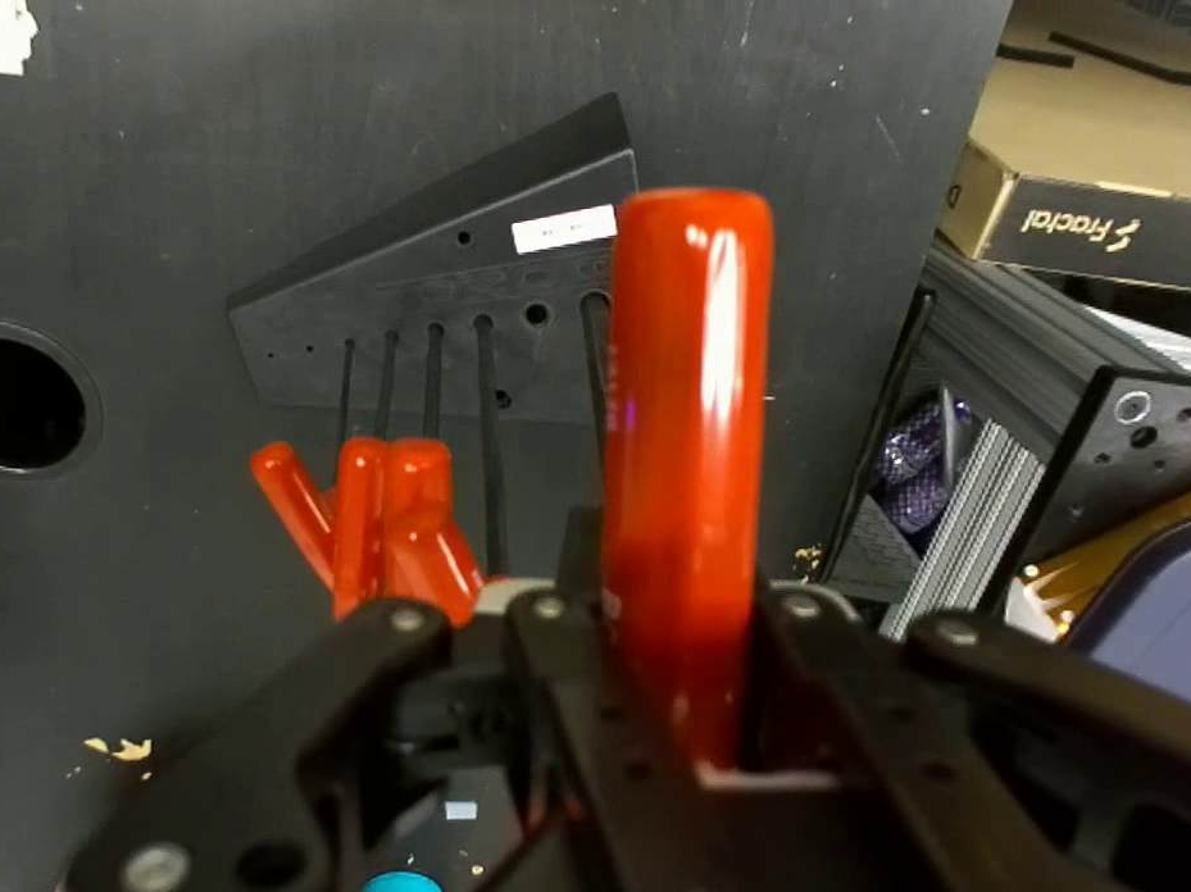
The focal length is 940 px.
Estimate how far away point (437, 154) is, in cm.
41.0
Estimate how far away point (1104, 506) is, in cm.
41.5
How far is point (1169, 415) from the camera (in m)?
0.395
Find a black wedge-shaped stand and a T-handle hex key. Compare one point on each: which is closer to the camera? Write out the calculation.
Black wedge-shaped stand: at (381, 294), depth ≈ 41.2 cm
T-handle hex key: at (689, 410), depth ≈ 12.2 cm
Depths: 12.2 < 41.2
Answer: T-handle hex key
